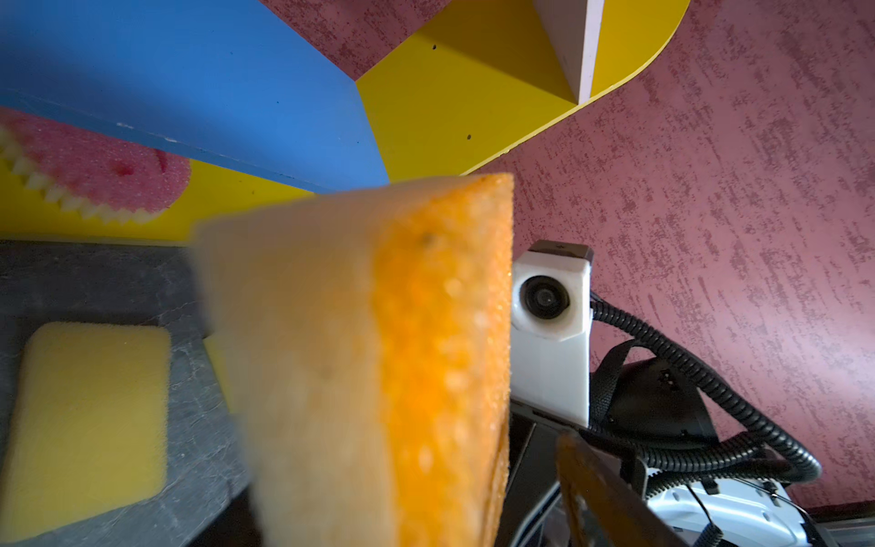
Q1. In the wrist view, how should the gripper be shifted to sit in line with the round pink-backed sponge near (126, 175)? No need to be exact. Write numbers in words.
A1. Twenty-four centimetres left, then four centimetres up.

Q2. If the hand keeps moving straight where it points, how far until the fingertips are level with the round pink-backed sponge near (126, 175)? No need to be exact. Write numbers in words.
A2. Nineteen centimetres.

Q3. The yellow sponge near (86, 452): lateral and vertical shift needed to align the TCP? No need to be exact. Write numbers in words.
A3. Twenty-one centimetres left, then nine centimetres down.

